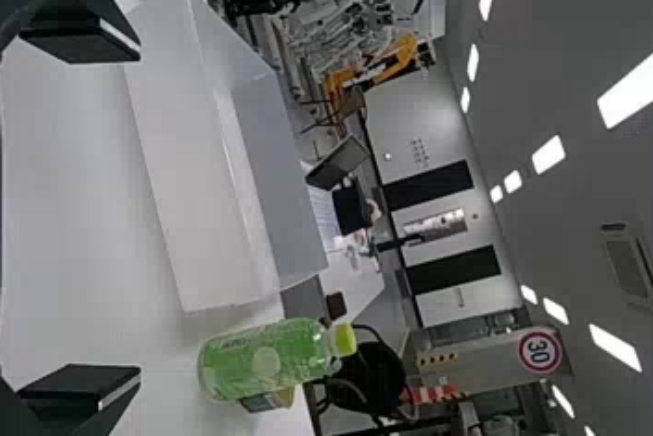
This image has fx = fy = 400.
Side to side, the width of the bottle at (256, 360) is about 61mm.
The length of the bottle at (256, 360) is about 159mm.
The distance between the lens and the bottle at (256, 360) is 384mm.
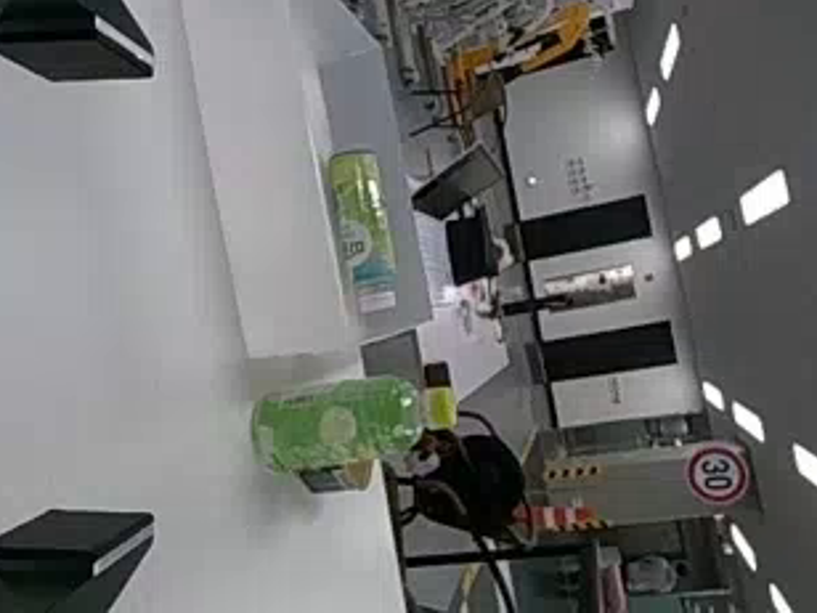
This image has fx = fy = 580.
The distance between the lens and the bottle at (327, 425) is 429mm.
